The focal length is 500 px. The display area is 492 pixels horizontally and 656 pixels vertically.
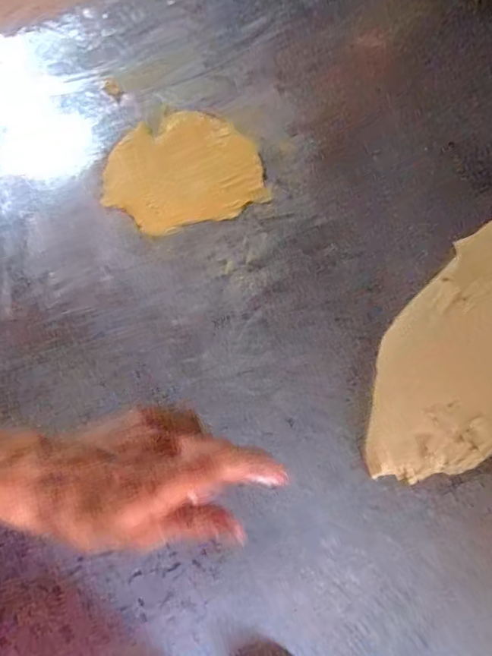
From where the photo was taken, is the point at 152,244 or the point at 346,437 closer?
the point at 346,437

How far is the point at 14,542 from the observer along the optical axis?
32.5 centimetres

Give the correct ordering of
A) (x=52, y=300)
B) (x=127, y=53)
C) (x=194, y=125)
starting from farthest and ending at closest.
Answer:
(x=127, y=53) → (x=194, y=125) → (x=52, y=300)

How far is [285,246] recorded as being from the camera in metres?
0.40

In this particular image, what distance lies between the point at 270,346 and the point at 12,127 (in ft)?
1.00

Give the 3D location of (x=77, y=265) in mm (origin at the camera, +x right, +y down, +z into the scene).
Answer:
(-132, -49, 393)

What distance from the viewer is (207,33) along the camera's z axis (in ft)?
1.55

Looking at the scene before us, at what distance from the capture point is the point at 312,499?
333mm

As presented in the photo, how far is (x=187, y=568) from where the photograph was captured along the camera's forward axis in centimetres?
32.3

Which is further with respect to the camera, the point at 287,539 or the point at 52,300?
the point at 52,300

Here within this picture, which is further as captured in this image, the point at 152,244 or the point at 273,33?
the point at 273,33

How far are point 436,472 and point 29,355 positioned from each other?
0.974 ft

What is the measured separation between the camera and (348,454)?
34.2 centimetres

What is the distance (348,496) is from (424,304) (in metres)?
0.15

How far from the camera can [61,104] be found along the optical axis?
17.75 inches

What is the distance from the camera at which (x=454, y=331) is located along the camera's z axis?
1.193 ft

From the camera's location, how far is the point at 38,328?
1.236ft

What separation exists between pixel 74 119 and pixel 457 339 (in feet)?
1.21

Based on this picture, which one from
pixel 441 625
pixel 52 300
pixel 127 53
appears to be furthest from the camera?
pixel 127 53

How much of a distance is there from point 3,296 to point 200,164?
0.19 meters

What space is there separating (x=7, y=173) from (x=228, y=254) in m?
0.20

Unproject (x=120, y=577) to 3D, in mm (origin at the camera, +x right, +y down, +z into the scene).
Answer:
(-80, 159, 321)

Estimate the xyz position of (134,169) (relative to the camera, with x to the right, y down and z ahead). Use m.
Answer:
(-0.092, -0.130, 0.414)
